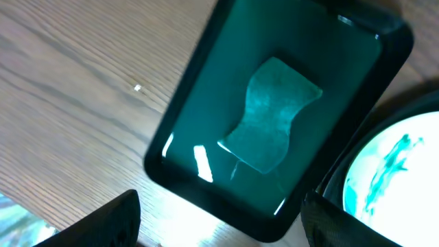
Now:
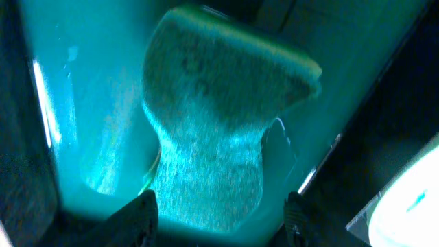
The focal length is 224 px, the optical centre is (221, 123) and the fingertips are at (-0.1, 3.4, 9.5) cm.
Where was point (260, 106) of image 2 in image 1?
[297, 98]
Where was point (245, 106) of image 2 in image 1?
[290, 96]
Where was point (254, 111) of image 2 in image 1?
[294, 100]
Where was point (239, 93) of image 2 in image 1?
[289, 90]
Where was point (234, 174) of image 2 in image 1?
[276, 134]
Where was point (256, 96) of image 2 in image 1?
[296, 93]
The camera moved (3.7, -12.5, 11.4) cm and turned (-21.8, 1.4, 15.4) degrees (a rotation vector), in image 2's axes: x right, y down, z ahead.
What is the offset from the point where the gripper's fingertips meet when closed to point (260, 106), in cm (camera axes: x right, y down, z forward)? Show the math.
In image 1: (297, 98)
Lens distortion: small
With the camera's turn undone = (297, 98) rotated by (21.8, -1.4, -15.4) degrees = (278, -18)
Shift in y = -18 - 106 = -124 px
Pixels from centre = -18 - 123 = -141 px
Depth = (focal length * move down - pixels from centre * move ahead) / shift = (224 * (-12.5) - (-141) * 11.4) / (-124) = (-2800 - (-1607.4)) / (-124) = -1192.6 / (-124) = 9.6 cm
Right of the camera = (x - centre x) * depth / focal length = (260 - 221) * 9.6 / 224 = 1.7 cm
Down from the camera = (y - centre y) * depth / focal length = (106 - 123) * 9.6 / 224 = -0.7 cm
Offset = (right, down, depth) - fingertips = (1.7, -0.7, 9.6) - (-0.1, 3.4, 9.5) = (1.8, -4.1, 0.1) cm
Is that point where the fingertips would close? no
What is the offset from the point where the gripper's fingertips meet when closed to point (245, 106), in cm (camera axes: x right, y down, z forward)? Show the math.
In image 1: (290, 96)
Lens distortion: small
With the camera's turn undone = (290, 96) rotated by (21.8, -1.4, -15.4) degrees = (270, -18)
Shift in y = -18 - 106 = -124 px
Pixels from centre = -18 - 123 = -141 px
Depth = (focal length * move down - pixels from centre * move ahead) / shift = (224 * (-12.5) - (-141) * 11.4) / (-124) = (-2800 - (-1607.4)) / (-124) = -1192.6 / (-124) = 9.6 cm
Right of the camera = (x - centre x) * depth / focal length = (245 - 221) * 9.6 / 224 = 1.0 cm
Down from the camera = (y - centre y) * depth / focal length = (106 - 123) * 9.6 / 224 = -0.7 cm
Offset = (right, down, depth) - fingertips = (1.0, -0.7, 9.6) - (-0.1, 3.4, 9.5) = (1.1, -4.1, 0.1) cm
Is that point where the fingertips would close? no
